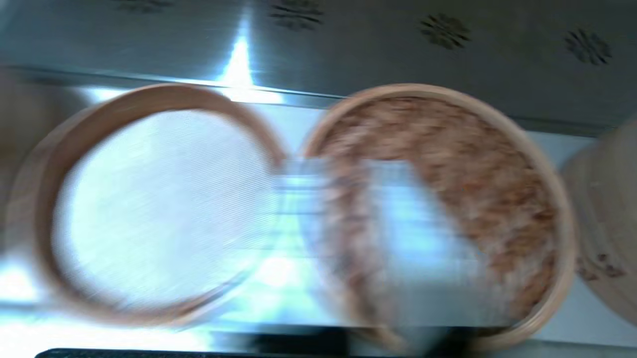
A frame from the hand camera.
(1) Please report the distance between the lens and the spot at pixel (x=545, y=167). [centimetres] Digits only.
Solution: 32.1
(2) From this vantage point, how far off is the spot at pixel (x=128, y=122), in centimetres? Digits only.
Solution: 37.0
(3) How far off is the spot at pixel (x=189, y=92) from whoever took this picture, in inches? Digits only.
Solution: 14.5
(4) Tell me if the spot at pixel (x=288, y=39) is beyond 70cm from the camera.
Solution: No.
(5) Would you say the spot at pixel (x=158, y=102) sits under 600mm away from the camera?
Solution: Yes.
